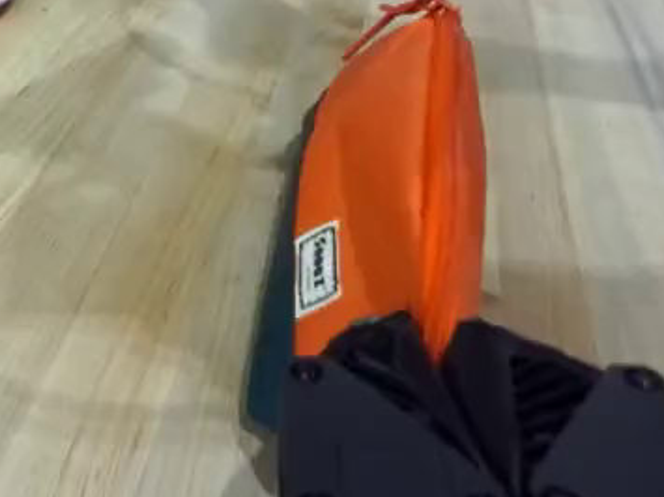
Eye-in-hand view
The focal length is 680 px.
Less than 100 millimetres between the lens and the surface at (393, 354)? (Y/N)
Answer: N.
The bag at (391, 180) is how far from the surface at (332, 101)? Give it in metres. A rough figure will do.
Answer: About 0.09 metres.
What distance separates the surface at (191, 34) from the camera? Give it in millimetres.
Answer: About 427 millimetres.
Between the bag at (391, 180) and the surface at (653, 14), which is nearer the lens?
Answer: The bag at (391, 180).
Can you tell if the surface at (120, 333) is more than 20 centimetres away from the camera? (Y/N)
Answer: Y.
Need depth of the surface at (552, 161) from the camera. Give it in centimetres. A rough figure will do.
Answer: About 44 centimetres.
